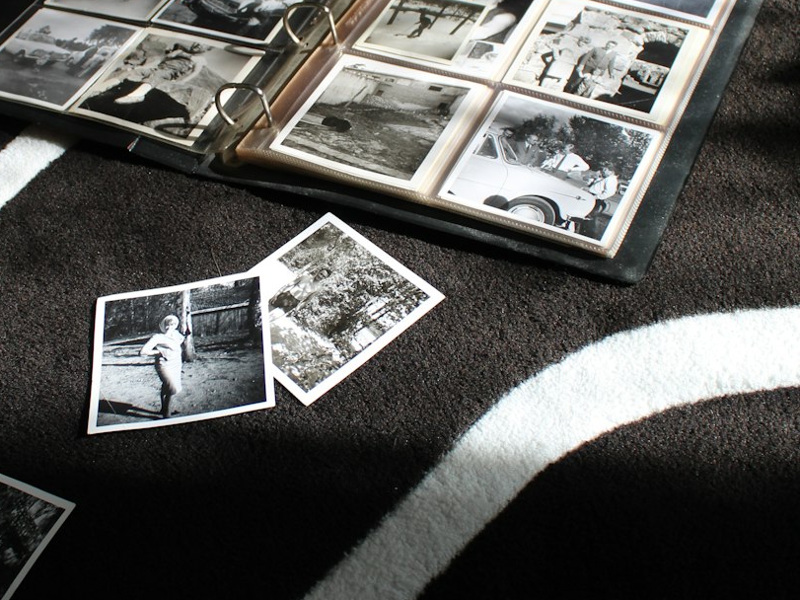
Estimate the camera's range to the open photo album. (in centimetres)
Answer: around 92 cm
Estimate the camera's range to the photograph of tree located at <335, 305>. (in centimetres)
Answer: around 82 cm
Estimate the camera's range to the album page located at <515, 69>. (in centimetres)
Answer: around 89 cm
